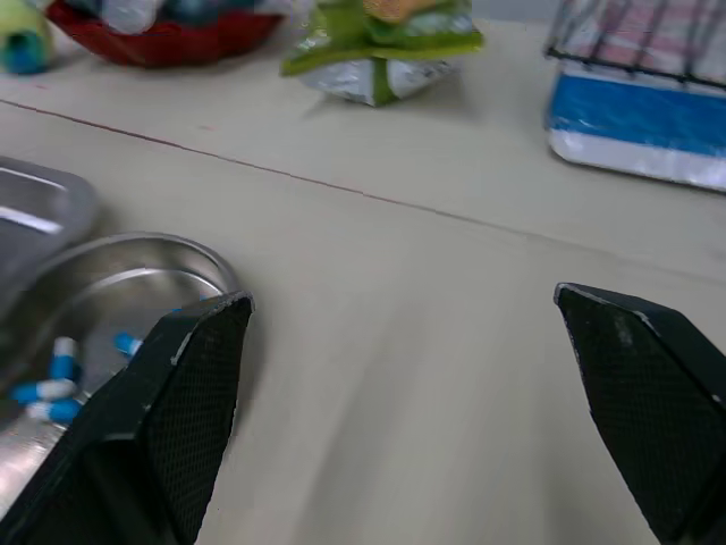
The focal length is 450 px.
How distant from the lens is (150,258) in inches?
8.85

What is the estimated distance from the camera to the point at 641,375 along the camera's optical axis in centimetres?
7.1

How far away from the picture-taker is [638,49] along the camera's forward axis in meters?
0.325

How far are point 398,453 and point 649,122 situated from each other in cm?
26.9

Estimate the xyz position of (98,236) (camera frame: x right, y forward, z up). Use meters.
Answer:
(-0.152, 0.250, 0.022)

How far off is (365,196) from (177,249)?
0.118 metres

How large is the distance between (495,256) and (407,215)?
5.8 centimetres

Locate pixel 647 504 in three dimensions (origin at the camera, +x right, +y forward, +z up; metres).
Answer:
(0.046, 0.070, -0.037)

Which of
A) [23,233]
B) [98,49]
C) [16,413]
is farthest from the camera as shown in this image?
[98,49]

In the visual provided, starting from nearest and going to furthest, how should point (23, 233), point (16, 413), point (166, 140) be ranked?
1. point (16, 413)
2. point (23, 233)
3. point (166, 140)

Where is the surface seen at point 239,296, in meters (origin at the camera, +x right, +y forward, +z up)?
(-0.026, 0.094, -0.005)

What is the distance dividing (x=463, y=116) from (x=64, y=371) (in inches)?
12.66

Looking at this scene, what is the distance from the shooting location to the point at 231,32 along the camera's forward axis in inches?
15.93

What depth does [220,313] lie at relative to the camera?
0.267 feet

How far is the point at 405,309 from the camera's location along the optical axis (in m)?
0.216

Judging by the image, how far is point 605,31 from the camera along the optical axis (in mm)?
348

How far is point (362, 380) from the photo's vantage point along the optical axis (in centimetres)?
18.8

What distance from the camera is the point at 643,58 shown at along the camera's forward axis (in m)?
0.317

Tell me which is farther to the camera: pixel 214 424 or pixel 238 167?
pixel 238 167

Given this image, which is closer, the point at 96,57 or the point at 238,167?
the point at 238,167

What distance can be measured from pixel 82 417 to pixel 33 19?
48.7cm

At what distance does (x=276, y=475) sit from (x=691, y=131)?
1.037ft
